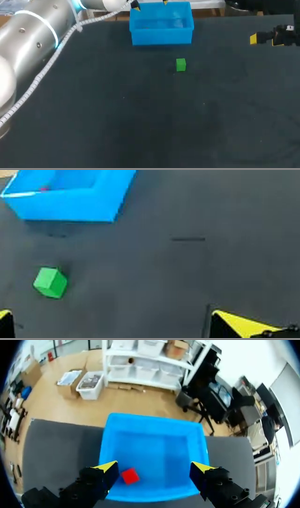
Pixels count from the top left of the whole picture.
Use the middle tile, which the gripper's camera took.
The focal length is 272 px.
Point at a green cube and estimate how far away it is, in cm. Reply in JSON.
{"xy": [50, 284], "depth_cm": 34.0}
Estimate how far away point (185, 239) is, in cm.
34.5
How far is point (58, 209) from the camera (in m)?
0.437
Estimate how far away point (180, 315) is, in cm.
27.7
